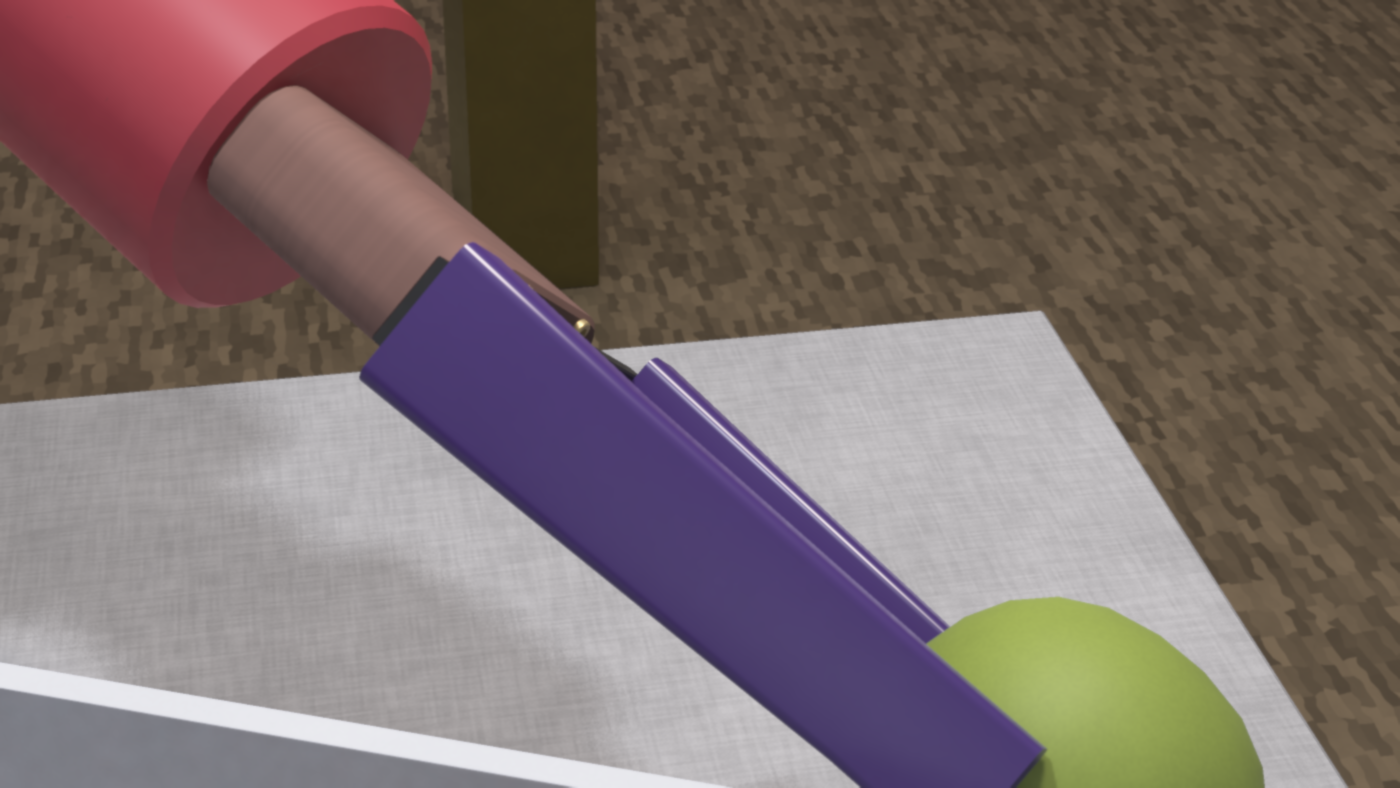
Prompt: depth of the point at (1367, 399)
Roughly is fine.
Response: 203cm

Prompt: What's the camera's distance to the point at (993, 663)? Roughly is fine.
Response: 36cm

Prompt: What's the distance from my viewpoint to the point at (935, 650)? Roughly is fine.
Response: 37cm

Prompt: Where along the depth axis is the point at (1044, 591), counting from the camera? Roughly is fine.
Response: 63cm

